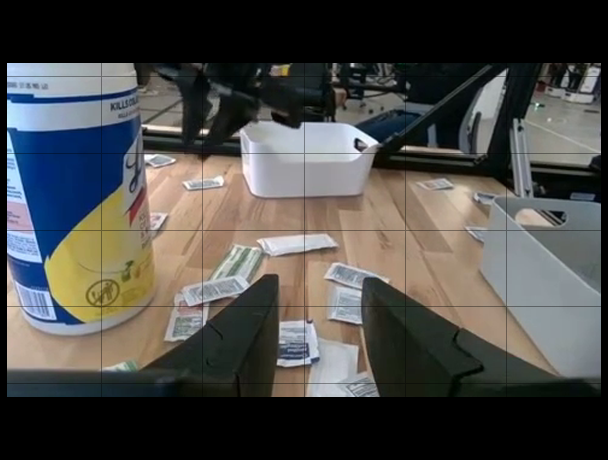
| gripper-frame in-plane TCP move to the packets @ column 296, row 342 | Left 0.01 metres; down 0.14 metres. |
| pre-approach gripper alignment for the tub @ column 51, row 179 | Left 0.17 metres; up 0.00 metres. |
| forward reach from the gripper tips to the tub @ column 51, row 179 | 0.15 metres. |
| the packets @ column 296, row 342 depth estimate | 0.32 metres. |
